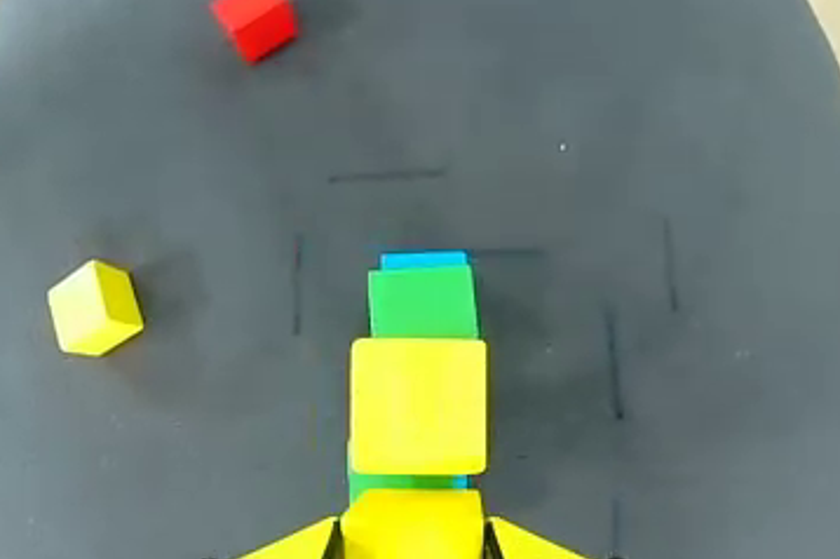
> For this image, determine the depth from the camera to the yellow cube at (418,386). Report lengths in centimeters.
10.7 cm.
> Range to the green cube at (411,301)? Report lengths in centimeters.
14.1 cm.
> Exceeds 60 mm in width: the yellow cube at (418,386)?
No.
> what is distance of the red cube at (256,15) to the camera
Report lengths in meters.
0.184 m.
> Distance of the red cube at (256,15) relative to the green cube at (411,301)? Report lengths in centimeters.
16.7 cm.
